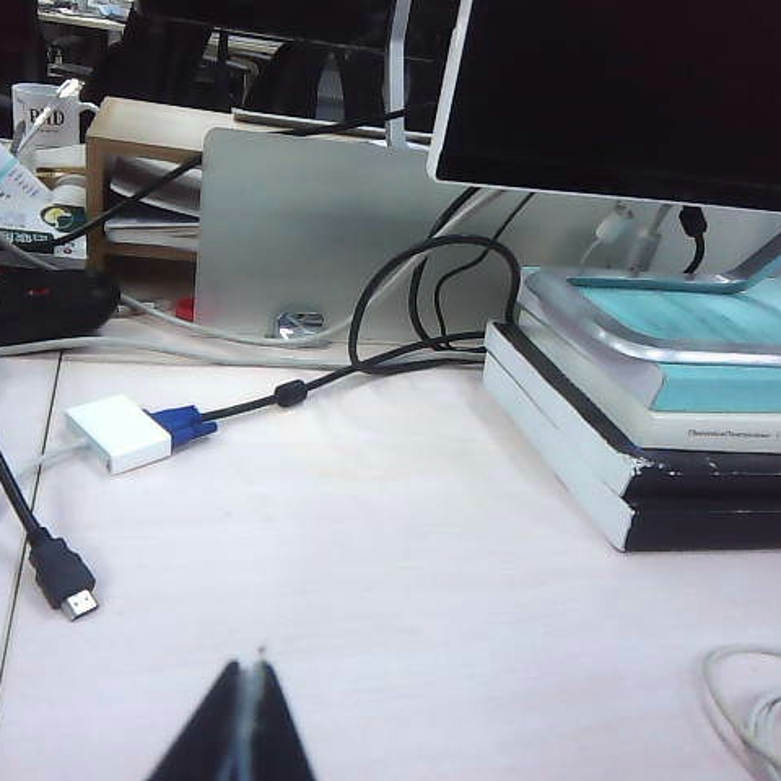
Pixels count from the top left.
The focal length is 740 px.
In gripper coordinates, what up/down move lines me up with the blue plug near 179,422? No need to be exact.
For the arm to point straight at the blue plug near 179,422, its up/down shift in the end effector's frame is 16 cm down.
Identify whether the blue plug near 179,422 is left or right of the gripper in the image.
Left, I think.
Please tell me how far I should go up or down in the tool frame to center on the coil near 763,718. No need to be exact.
The up/down offset of the coil near 763,718 from the tool axis, in the end effector's frame, is 21 cm down.
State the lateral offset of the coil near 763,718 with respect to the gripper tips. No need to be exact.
21 cm to the right to line up with the coil near 763,718.
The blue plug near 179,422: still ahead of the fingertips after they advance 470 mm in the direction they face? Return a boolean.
false
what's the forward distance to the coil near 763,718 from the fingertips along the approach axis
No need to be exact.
It's 15 cm.
